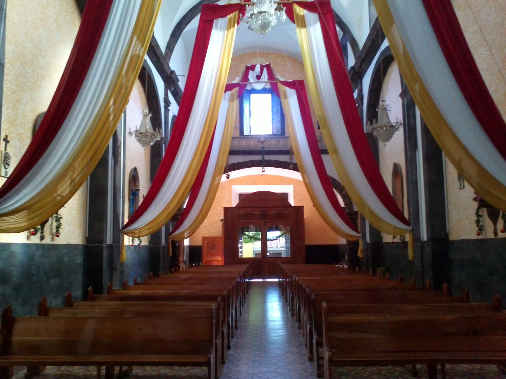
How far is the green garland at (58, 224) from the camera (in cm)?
709.8
